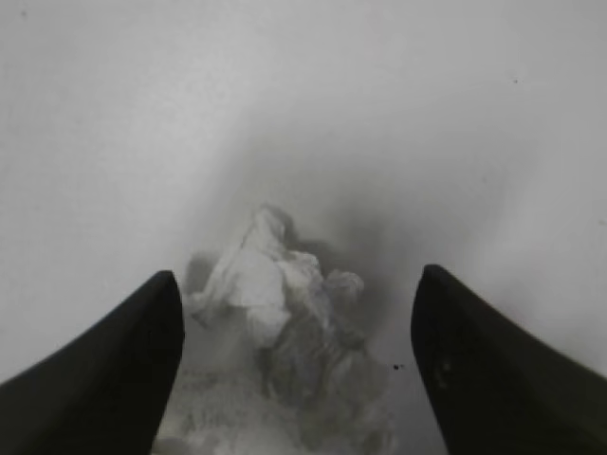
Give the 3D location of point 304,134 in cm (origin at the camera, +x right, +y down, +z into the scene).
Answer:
(0.0, -2.3, 13.8)

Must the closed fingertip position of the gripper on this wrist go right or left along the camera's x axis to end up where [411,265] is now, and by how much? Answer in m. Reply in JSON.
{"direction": "right", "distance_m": 0.034}

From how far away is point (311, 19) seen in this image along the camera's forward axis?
134 millimetres

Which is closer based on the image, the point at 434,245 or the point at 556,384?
the point at 556,384

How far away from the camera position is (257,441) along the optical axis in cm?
14.7

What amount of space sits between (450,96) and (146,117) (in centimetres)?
8.9

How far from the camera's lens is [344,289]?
143mm

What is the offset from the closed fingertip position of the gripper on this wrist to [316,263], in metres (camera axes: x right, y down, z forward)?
(0.004, -0.010, 0.018)

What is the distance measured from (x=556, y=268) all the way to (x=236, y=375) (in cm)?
10.6

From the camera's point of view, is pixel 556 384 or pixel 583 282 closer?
pixel 556 384

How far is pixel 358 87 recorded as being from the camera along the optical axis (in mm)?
137

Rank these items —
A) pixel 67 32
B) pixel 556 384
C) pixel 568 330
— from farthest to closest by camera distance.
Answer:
pixel 568 330, pixel 67 32, pixel 556 384

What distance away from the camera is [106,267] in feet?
0.45

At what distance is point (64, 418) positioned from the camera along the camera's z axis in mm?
63

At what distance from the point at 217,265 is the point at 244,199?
0.85 inches

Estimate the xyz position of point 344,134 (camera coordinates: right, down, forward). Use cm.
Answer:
(1.2, -2.3, 13.9)

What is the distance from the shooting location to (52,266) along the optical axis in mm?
137

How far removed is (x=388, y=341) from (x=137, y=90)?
4.19 inches

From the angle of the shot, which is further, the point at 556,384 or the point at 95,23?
the point at 95,23

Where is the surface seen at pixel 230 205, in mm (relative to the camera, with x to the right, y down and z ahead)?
(-22, -1, 138)

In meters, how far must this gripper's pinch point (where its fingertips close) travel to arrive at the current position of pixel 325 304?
0.02

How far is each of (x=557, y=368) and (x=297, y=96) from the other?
0.312 ft

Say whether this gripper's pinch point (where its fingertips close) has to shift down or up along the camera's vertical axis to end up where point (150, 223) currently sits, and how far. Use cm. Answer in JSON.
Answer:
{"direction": "up", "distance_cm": 2.2}

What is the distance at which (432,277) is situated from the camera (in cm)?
11.0

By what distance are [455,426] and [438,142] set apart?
0.259 ft

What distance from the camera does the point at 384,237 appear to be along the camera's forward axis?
143mm

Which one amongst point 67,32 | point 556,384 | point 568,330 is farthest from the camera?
point 568,330
